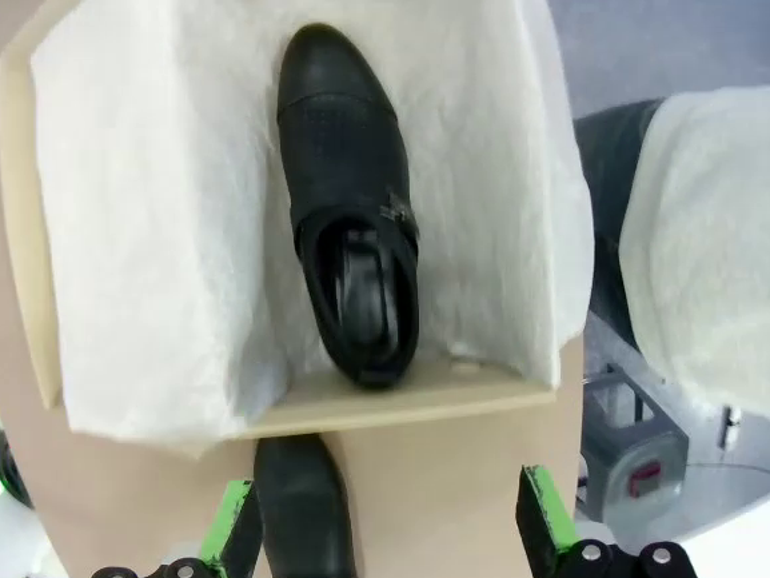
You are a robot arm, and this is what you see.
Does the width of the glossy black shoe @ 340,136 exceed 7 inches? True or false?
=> False.
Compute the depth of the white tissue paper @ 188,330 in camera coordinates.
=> 11 inches.
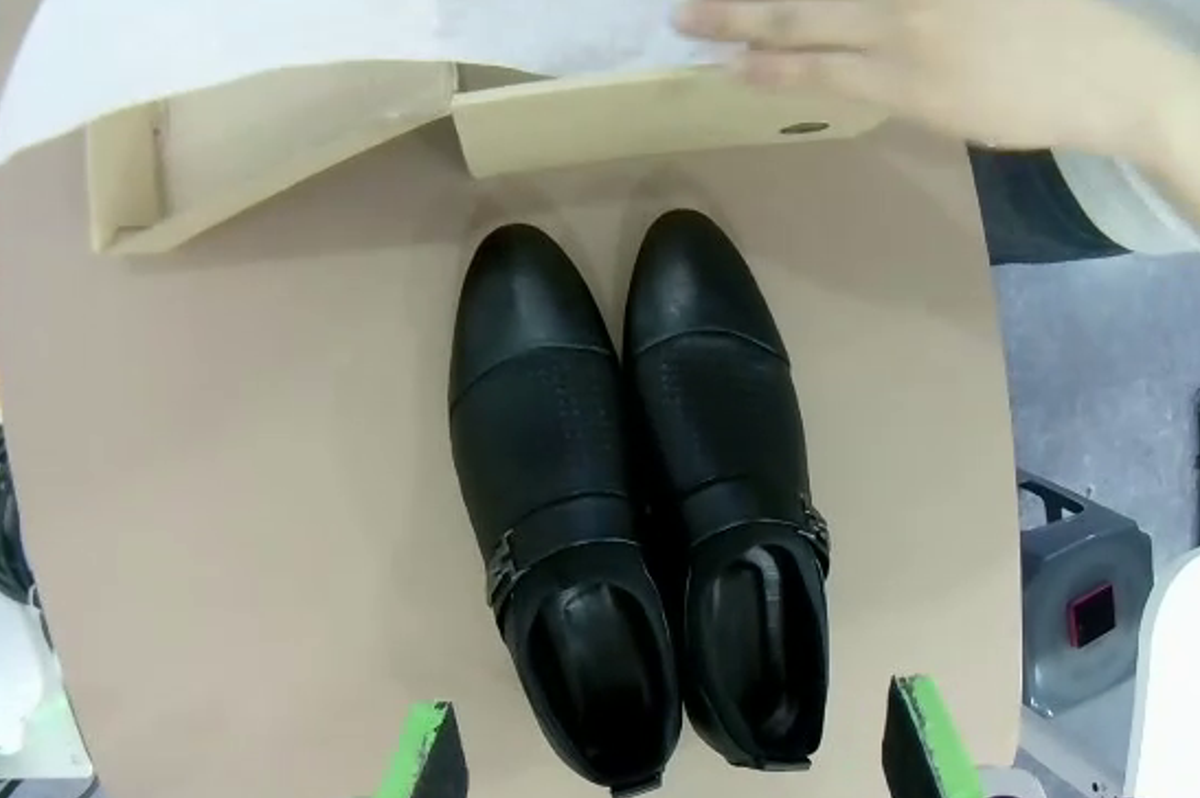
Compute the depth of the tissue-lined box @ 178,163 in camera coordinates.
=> 15 inches.
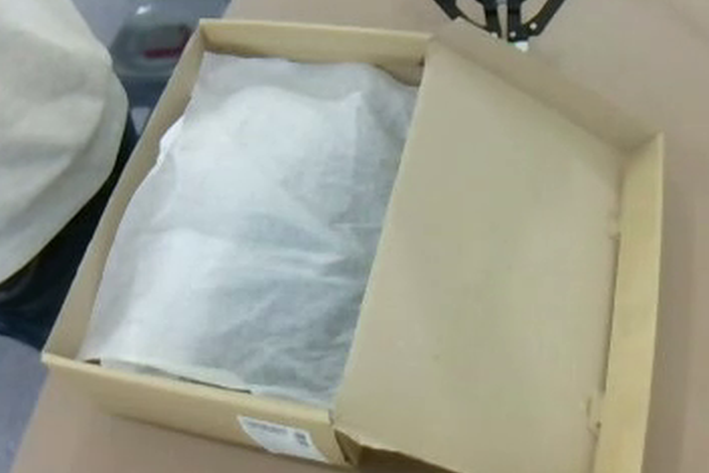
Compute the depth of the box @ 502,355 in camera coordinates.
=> 20 inches.
